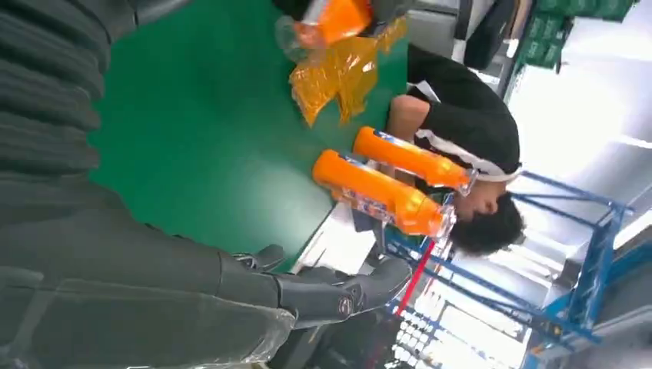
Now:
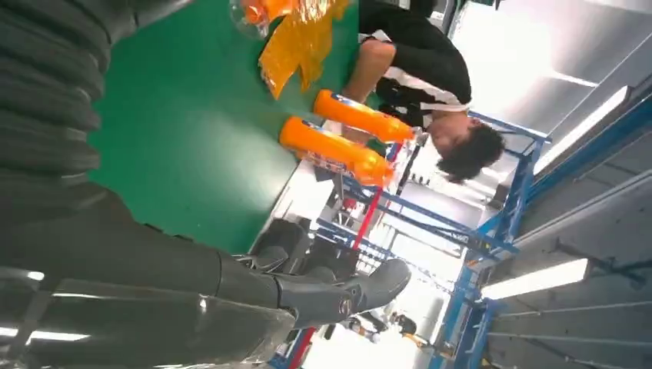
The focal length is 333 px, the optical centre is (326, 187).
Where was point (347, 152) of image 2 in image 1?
[387, 189]
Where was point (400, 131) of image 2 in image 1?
[451, 174]
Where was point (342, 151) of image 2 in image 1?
[382, 187]
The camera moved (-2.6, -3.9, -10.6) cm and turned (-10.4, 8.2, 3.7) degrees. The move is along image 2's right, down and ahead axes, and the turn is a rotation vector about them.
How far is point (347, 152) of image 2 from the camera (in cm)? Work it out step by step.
In image 1: (387, 189)
Lens distortion: small
Without the rotation = (387, 189) rotated by (10.4, -8.2, -3.7) degrees = (337, 126)
Disparity in y = 126 - 152 = -26 px
Pixels from centre = 126 - 187 = -61 px
Depth = (focal length * move down - pixels from centre * move ahead) / disparity = (333 * (-3.9) - (-61) * (-10.6)) / (-26) = (-1298.7 - 646.6) / (-26) = -1945.3 / (-26) = 74.8 cm
